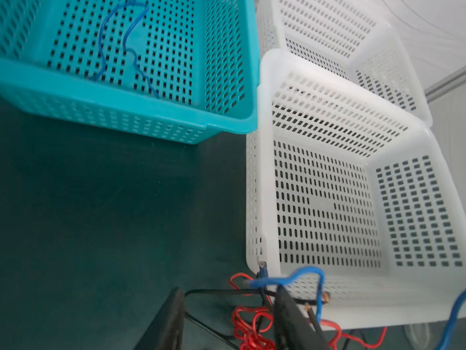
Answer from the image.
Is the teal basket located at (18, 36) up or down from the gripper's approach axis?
up

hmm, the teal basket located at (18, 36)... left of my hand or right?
left

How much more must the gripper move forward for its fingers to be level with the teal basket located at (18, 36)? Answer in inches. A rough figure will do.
8

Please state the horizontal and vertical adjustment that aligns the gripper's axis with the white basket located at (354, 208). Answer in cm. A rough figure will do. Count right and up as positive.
[22, -13]

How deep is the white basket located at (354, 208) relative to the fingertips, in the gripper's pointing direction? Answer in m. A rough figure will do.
0.25

